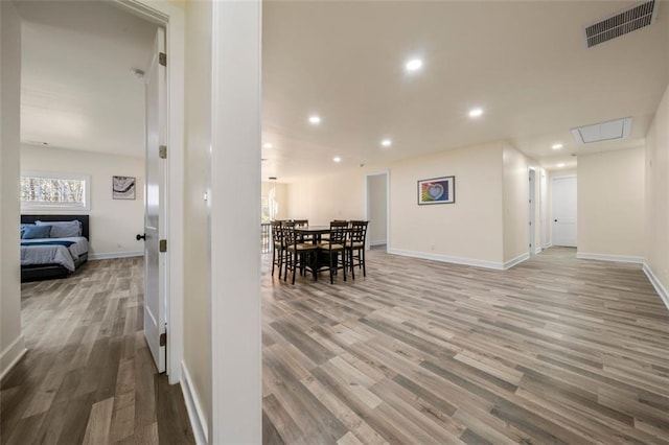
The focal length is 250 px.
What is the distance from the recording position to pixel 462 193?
5301 mm

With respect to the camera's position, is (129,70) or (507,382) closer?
(507,382)

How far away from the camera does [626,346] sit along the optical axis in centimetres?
202

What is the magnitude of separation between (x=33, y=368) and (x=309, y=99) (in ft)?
11.1

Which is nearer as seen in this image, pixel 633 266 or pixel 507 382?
pixel 507 382

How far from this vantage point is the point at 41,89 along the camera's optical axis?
3.02 meters

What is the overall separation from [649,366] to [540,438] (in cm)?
133

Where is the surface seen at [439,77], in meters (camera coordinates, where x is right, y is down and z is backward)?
(1.09, -1.50, -2.62)

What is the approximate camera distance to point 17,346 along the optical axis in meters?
1.84

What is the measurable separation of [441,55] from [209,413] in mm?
2951

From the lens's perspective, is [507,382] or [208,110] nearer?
[208,110]

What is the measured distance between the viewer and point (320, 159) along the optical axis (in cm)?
636

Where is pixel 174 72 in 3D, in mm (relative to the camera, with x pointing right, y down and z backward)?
(-1013, -947, -1591)

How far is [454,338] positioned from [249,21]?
2.51 metres

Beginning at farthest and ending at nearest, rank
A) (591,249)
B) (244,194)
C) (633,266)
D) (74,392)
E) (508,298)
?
(591,249)
(633,266)
(508,298)
(74,392)
(244,194)

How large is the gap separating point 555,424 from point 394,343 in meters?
1.02

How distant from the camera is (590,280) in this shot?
157 inches

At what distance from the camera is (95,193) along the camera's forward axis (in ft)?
19.5

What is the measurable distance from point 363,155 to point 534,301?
426cm

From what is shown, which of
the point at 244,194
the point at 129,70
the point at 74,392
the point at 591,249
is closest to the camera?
the point at 244,194

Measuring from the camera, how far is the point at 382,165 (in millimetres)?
6938

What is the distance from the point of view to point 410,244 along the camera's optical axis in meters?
6.30

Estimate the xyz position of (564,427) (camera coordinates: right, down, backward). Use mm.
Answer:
(1158, 1032, -1267)
